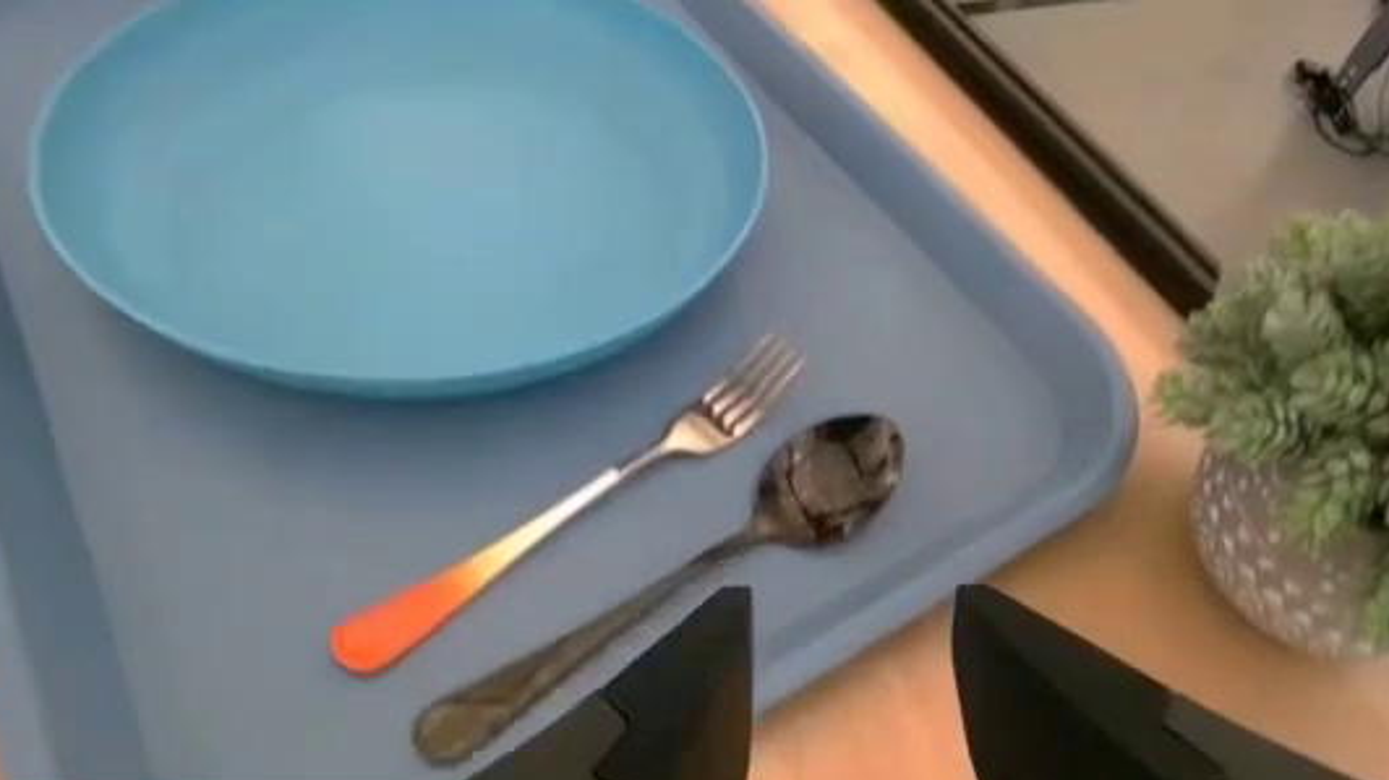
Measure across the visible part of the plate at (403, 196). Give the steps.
Real size ≈ 23.3 cm
Edges: (35, 198), (761, 198)
Size in pixels = 761 - 35 = 726 px
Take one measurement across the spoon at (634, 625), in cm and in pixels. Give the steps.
Real size ≈ 16.5 cm
Edges: (443, 766), (899, 430)
Size in pixels = √((899 - 443)² + (766 - 430)²) = 566 px
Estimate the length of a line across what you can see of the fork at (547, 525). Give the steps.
Real size ≈ 18.1 cm
Edges: (342, 664), (799, 357)
Size in pixels = √((799 - 342)² + (664 - 357)²) = 551 px
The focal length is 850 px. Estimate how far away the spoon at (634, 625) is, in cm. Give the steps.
Depth = focal length × real size / size in pixels = 850 × 16.5 / 566 = 24.8 cm
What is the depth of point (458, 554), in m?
0.25
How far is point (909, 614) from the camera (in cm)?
24.8
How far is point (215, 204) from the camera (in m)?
0.31
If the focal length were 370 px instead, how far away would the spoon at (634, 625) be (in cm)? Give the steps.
Depth = focal length × real size / size in pixels = 370 × 16.5 / 566 = 10.8 cm
